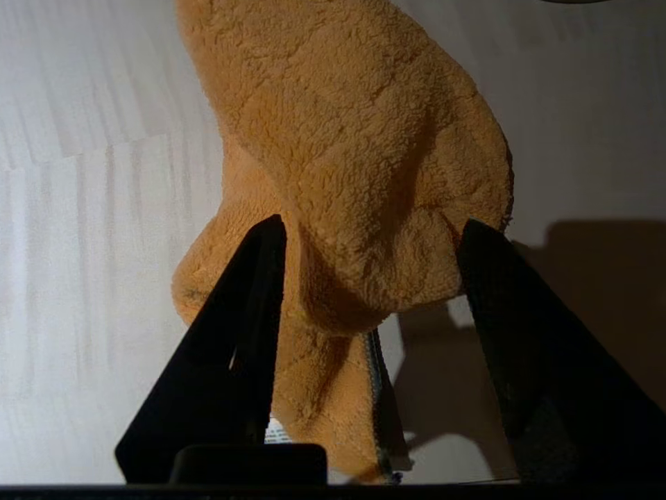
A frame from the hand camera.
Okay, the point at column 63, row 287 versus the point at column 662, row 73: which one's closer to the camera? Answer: Between the point at column 63, row 287 and the point at column 662, row 73, the lens is nearest to the point at column 662, row 73.
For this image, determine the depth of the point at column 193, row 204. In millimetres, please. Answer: From the viewpoint of this photo, the point at column 193, row 204 is 250mm away.
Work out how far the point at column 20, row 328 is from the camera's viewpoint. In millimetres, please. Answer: In camera coordinates, the point at column 20, row 328 has a depth of 266mm.
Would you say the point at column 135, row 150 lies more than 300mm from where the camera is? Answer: no
